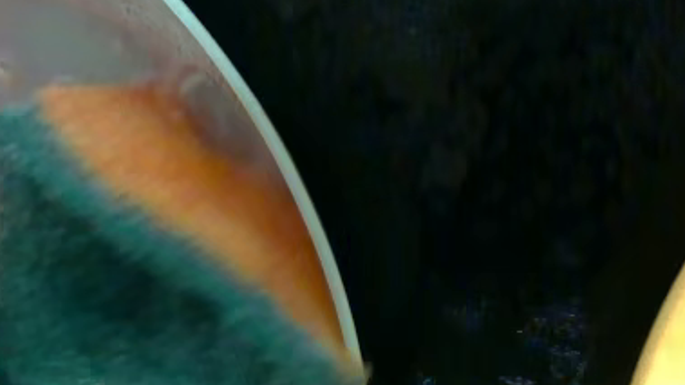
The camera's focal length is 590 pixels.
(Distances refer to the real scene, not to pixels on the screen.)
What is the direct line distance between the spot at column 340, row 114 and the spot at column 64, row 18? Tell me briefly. It's about 5 centimeters.
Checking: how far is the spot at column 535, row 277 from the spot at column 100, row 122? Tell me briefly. roughly 8 centimeters
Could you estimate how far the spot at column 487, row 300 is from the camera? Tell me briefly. The spot at column 487, row 300 sits about 9 centimeters away.
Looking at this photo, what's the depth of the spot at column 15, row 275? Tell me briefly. It's about 9 centimeters away.
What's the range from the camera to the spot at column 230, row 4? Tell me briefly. Depth: 9 centimeters.
